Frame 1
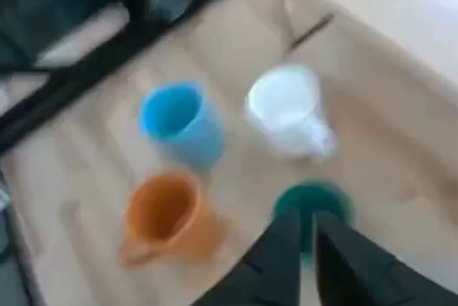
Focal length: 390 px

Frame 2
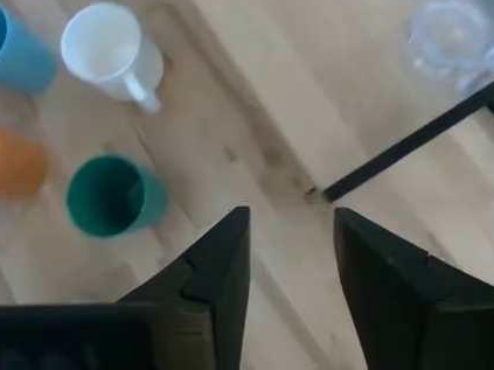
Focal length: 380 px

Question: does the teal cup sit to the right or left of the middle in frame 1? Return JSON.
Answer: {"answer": "right"}

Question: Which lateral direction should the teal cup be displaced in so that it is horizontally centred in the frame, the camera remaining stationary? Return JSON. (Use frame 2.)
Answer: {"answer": "right"}

